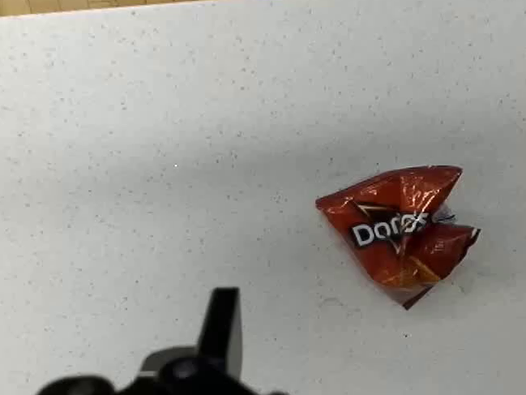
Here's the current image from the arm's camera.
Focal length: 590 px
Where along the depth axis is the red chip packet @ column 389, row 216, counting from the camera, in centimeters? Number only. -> 52.1
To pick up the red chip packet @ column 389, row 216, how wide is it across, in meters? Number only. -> 0.117
